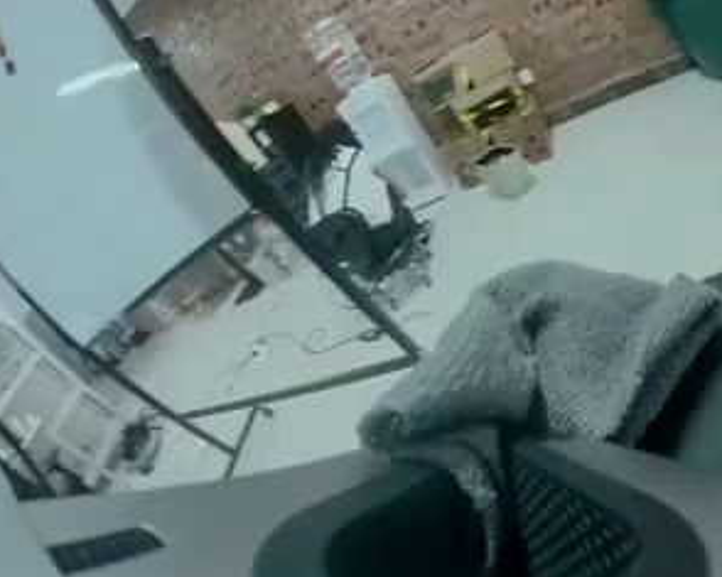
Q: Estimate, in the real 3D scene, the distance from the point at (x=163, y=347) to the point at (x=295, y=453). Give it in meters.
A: 3.50
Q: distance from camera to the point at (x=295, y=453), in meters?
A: 1.64
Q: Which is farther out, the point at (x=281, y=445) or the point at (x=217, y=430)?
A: point at (x=217, y=430)
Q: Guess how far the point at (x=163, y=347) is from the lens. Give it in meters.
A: 4.48
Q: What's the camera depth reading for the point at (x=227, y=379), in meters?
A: 2.64
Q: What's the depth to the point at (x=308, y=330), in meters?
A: 2.32
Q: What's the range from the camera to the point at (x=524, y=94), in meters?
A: 1.73
